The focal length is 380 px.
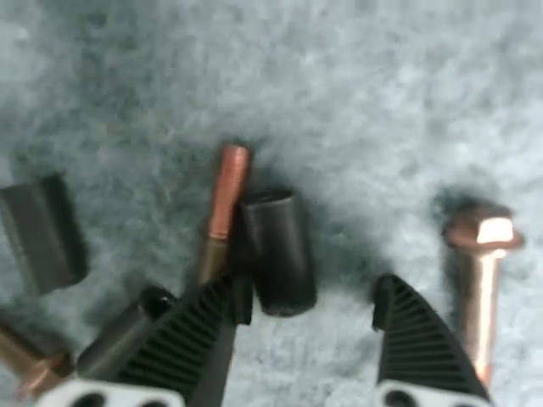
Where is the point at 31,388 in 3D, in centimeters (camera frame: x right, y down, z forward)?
(-8.1, 6.0, 12.4)

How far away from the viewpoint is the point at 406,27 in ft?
0.322

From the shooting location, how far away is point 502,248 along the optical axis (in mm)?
101

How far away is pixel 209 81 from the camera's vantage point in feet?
0.347

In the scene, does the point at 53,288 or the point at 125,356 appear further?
the point at 53,288

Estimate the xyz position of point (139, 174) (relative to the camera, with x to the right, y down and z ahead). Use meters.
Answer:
(-0.042, -0.009, 0.114)

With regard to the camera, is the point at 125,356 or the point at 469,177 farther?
the point at 469,177

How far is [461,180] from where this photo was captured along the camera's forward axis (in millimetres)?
106

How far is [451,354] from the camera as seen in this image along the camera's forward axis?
8.5cm

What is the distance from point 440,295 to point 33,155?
0.425 feet

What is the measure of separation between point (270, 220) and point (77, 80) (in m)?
0.068

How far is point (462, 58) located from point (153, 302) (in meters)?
0.112

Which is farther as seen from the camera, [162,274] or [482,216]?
[162,274]

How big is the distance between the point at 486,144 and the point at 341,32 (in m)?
0.049

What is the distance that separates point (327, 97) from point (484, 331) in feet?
0.259

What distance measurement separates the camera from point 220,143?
110mm

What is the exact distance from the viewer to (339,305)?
0.118m

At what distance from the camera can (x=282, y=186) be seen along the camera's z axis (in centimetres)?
11.1

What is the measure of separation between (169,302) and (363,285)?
61 mm

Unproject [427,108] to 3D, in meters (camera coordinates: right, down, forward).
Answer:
(0.039, -0.025, 0.102)

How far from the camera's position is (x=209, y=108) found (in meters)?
0.108
